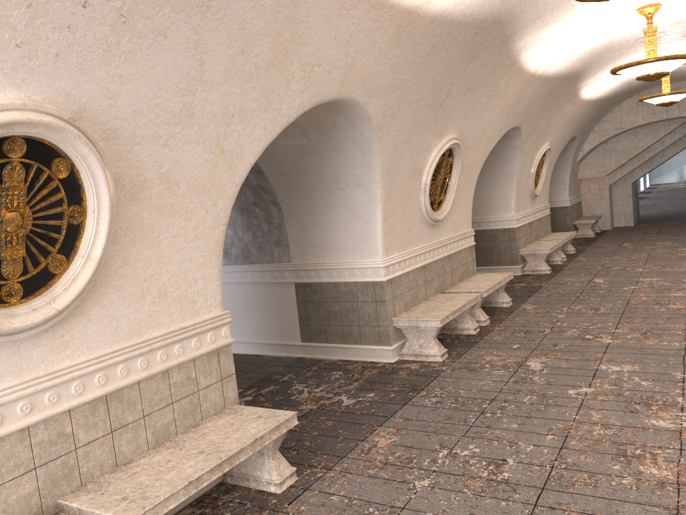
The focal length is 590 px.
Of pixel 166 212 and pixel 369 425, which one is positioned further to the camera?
pixel 369 425

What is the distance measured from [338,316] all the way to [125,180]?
410cm

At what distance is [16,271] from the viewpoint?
3094 mm

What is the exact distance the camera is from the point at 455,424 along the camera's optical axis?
5026mm

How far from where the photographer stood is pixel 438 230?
8392 mm

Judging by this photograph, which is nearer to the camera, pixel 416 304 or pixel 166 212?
pixel 166 212

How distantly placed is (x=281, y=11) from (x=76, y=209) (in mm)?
1807

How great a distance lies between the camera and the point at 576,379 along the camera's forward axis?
5763 mm

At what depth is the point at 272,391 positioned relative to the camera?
21.1ft

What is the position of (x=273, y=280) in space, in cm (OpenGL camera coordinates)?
(-90, -30, -773)

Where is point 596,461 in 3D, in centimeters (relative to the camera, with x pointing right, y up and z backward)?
(176, -142, -413)

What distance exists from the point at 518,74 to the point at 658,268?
5.27 metres

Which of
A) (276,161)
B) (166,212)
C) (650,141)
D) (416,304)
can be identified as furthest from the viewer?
(650,141)

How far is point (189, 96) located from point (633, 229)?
682 inches

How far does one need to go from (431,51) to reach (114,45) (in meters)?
3.58

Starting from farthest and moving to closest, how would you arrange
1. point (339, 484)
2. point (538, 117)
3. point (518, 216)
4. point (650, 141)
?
point (650, 141) → point (518, 216) → point (538, 117) → point (339, 484)

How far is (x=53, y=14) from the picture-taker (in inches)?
108

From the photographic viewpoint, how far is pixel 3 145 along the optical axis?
286 cm

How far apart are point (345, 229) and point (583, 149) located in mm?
12619

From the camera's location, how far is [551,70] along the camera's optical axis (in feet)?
30.5

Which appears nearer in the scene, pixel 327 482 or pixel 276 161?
pixel 327 482

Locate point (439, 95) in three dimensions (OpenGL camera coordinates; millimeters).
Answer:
(1114, 1862, -6836)

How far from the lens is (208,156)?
13.5 ft
